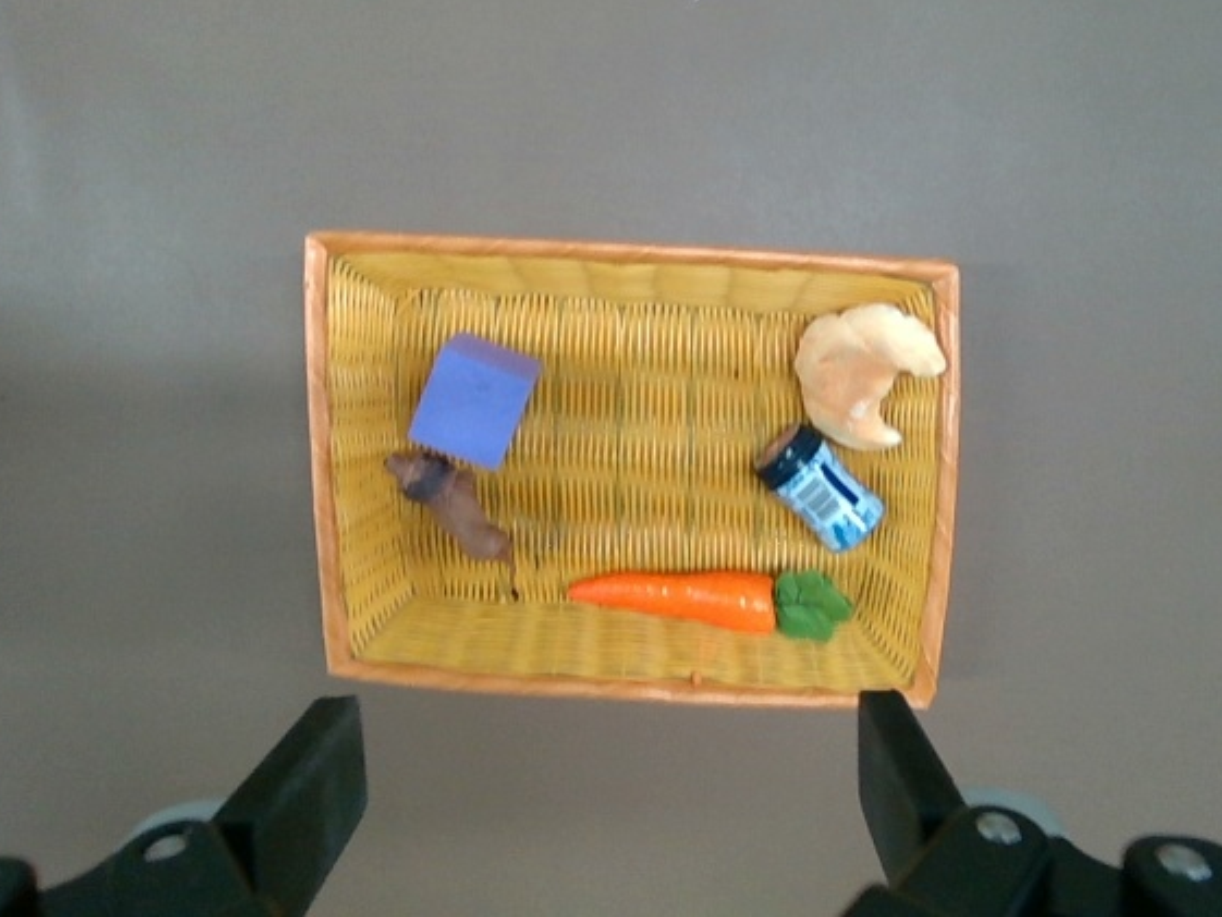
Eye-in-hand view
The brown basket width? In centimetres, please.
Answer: 39.3
